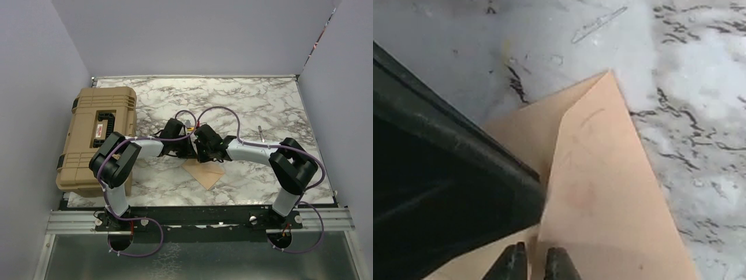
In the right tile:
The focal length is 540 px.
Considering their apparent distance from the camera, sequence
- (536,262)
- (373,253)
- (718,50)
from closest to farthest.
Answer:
(373,253) < (718,50) < (536,262)

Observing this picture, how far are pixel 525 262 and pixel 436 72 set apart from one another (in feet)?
0.190

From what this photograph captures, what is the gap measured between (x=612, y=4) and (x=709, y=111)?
3.6 cm

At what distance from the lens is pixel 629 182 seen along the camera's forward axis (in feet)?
0.481

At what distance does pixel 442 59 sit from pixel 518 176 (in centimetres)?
4.3

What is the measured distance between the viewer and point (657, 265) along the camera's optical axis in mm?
151

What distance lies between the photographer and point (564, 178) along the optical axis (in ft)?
0.491

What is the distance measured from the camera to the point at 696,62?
0.447 ft

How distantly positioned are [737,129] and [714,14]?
0.096ft

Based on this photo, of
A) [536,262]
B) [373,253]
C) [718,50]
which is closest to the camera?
[373,253]

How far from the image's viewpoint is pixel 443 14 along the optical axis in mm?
147

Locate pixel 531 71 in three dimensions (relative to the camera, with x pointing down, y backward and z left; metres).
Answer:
(-0.018, -0.145, 0.008)

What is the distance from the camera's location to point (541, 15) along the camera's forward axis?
141 mm

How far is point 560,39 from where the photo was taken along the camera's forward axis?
0.465 ft

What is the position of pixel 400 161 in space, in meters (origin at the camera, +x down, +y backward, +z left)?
(0.004, -0.105, 0.031)

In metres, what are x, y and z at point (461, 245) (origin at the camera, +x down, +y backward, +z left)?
(0.026, -0.130, 0.024)

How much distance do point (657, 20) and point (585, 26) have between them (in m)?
0.018

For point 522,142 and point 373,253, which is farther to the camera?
point 522,142

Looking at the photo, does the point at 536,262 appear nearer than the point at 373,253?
No

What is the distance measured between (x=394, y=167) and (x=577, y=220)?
0.062 m

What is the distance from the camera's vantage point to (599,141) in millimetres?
146

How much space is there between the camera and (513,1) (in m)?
0.142

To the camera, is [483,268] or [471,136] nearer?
[471,136]
